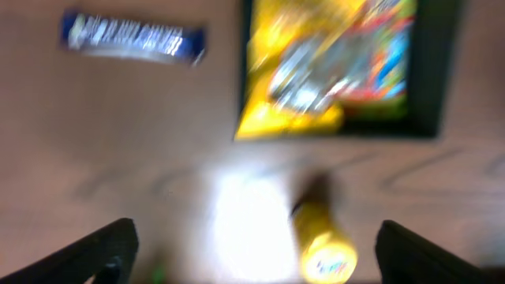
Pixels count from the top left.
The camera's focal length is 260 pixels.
To aim the arm at the blue Oreo pack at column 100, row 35, jog it 15.8 centimetres to the left and 5.6 centimetres up.
Along where the gripper points, the separation between its tips and the blue Oreo pack is 21.2 centimetres.
